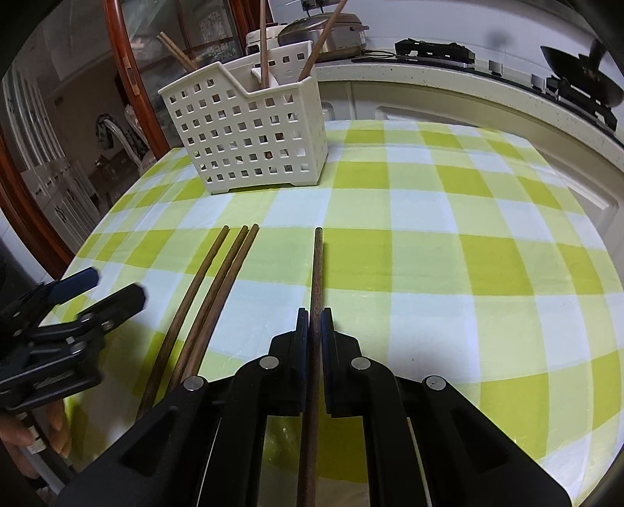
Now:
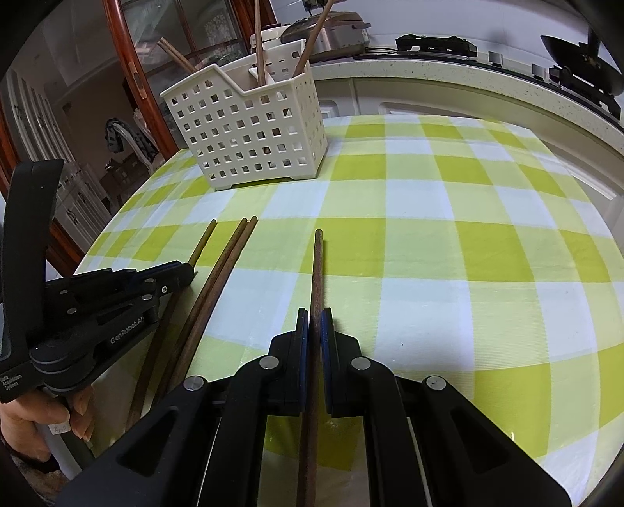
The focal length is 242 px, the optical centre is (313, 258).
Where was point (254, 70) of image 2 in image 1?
[257, 71]
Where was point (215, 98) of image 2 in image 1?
[216, 98]
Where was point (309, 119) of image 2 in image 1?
[313, 125]
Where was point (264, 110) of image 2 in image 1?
[268, 113]
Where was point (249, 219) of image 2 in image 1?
[249, 227]
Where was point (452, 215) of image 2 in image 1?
[456, 228]
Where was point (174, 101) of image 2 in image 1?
[173, 100]
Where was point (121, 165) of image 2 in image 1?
[110, 161]
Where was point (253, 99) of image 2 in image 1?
[257, 101]
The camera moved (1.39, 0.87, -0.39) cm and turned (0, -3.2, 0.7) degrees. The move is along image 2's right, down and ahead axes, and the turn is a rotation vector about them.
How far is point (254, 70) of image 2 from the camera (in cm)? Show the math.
Match in image 1: (257, 71)
Lens distortion: too large to triangulate
Depth ≈ 20.3 cm
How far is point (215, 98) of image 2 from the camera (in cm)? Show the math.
Match in image 1: (216, 98)
Lens distortion: too large to triangulate
Depth ≈ 18.3 cm
